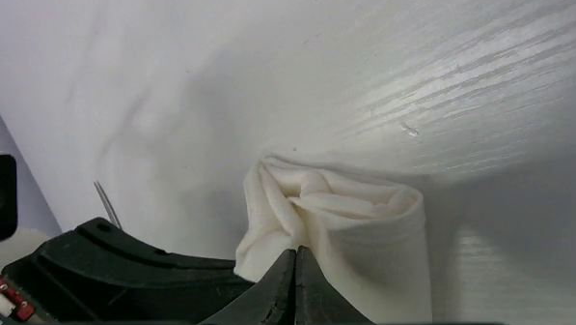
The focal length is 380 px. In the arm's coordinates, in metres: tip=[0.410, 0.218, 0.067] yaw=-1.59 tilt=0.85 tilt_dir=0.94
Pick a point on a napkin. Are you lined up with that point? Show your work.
Napkin: pixel (362, 234)
Going straight down, the gripper lands at: (316, 246)
Error right in the picture ~ 0.021 m
Error up in the picture ~ 0.011 m
Picture right, in the arm's axes = (cos(yaw), sin(yaw)) = (cos(-1.59), sin(-1.59)) = (-0.019, -1.000)
Picture up, in the arm's axes = (-sin(yaw), cos(yaw)) = (1.000, -0.019)
Move = error right * picture right + error up * picture up = 0.021 * (-0.019, -1.000) + 0.011 * (1.000, -0.019) = (0.011, -0.021) m
New position = tip + move = (0.410, 0.218) + (0.011, -0.021) = (0.421, 0.197) m
Length of the move = sqrt(0.011**2 + (-0.021)**2) = 0.024 m
Lined up (within 0.02 m)? 0.024 >= 0.02, so no
